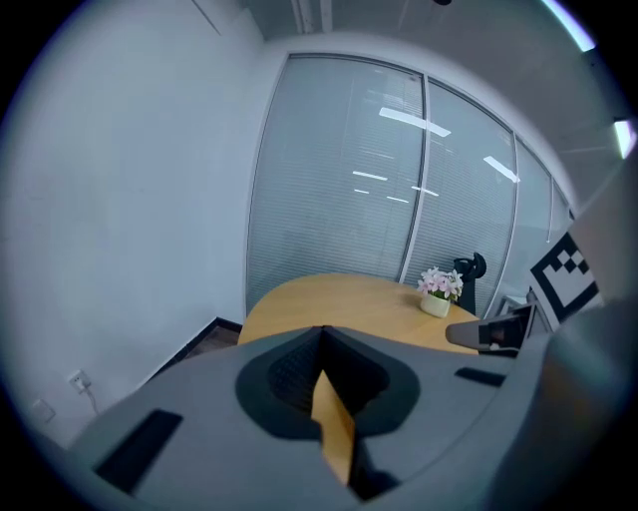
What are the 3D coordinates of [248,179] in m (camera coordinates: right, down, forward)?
(-0.432, -0.464, 0.798)

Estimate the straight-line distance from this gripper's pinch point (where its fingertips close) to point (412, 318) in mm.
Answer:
504

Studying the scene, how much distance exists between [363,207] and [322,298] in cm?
57.4

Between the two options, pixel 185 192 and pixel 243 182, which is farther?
pixel 243 182

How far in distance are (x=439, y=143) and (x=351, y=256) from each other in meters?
0.948

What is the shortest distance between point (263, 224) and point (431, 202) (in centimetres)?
104.5

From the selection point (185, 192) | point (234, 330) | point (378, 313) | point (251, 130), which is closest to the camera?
point (378, 313)

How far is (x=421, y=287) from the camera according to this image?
0.496 meters

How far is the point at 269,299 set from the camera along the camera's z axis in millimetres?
469

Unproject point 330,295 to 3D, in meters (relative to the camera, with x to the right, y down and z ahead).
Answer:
(0.039, 0.155, 0.573)

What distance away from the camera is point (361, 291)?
646 mm

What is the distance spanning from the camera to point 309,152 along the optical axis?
76.5 centimetres

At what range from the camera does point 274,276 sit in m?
0.965

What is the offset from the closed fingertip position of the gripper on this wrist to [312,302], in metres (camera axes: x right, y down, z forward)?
(-0.035, 0.107, 0.390)

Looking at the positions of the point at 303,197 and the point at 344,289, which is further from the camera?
the point at 303,197

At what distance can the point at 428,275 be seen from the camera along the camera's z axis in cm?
53.3

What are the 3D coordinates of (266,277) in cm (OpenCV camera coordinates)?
(-36.1, 14.7, 97.2)

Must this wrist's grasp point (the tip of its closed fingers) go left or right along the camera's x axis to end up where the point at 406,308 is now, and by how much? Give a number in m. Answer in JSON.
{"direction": "right", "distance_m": 0.333}

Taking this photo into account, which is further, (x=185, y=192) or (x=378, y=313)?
(x=185, y=192)

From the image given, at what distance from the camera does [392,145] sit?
71.7 centimetres

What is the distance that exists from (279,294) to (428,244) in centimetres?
90.8

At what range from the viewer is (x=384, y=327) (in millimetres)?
406

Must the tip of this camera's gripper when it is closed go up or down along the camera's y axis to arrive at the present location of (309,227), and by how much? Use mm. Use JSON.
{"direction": "up", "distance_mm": 225}

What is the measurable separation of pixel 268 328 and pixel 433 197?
1070mm

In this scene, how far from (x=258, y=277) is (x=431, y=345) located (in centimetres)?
98.4

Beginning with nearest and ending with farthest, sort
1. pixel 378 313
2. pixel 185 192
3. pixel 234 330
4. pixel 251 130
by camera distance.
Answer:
pixel 378 313 → pixel 185 192 → pixel 251 130 → pixel 234 330

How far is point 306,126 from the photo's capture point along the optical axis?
2.375 feet
